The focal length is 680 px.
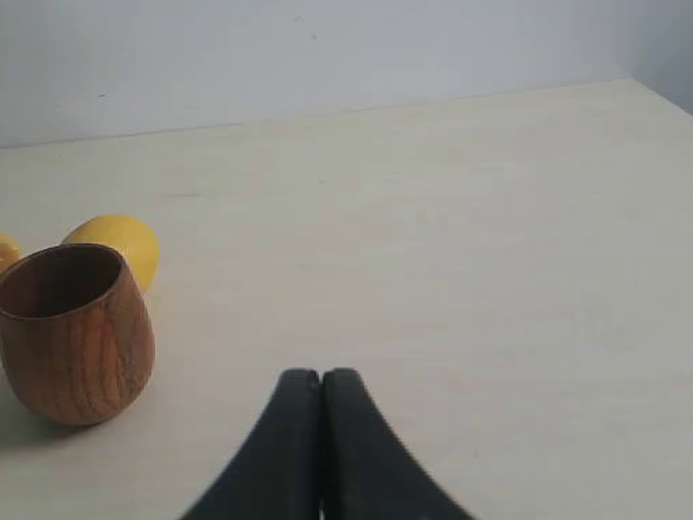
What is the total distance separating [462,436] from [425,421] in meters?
0.020

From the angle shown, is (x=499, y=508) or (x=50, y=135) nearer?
(x=499, y=508)

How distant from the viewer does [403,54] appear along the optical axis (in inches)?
26.51

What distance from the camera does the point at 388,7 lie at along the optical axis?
64.7 centimetres

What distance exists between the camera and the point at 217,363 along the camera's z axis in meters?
0.394

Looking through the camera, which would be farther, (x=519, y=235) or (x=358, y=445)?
(x=519, y=235)

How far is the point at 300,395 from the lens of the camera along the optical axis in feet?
0.345

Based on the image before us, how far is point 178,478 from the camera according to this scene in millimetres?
327

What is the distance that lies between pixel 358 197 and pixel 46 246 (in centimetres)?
24.7

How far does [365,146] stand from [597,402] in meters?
0.339

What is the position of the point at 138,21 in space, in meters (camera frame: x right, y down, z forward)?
(-0.195, -0.224, 0.622)

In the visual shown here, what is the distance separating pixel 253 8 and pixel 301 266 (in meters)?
0.294

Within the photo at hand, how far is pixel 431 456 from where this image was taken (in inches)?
13.09

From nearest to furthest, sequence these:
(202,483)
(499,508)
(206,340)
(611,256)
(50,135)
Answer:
(499,508)
(202,483)
(206,340)
(611,256)
(50,135)

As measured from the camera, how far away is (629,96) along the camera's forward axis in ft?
2.242

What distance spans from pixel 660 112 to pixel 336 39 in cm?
31.4

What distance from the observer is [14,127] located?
66.2cm

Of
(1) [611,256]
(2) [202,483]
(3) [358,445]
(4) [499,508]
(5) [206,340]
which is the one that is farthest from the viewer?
(1) [611,256]

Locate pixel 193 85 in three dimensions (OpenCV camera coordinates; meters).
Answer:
(-0.152, -0.173, 0.661)

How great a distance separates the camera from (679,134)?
1.999ft

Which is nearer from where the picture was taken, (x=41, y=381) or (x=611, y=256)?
(x=41, y=381)

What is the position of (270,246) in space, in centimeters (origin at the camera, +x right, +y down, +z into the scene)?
(-5.6, -1.0, 49.5)

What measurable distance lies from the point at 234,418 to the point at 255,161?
309mm
